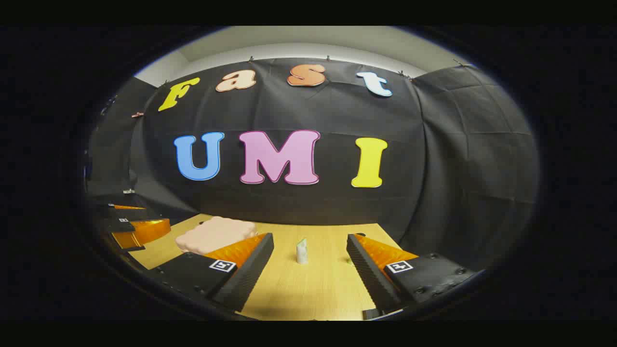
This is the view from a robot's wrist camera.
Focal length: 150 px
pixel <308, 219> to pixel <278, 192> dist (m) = 0.222
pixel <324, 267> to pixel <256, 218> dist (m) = 0.466
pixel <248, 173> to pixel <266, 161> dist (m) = 0.108
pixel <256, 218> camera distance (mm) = 733
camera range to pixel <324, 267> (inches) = 17.3
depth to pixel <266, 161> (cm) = 61.5
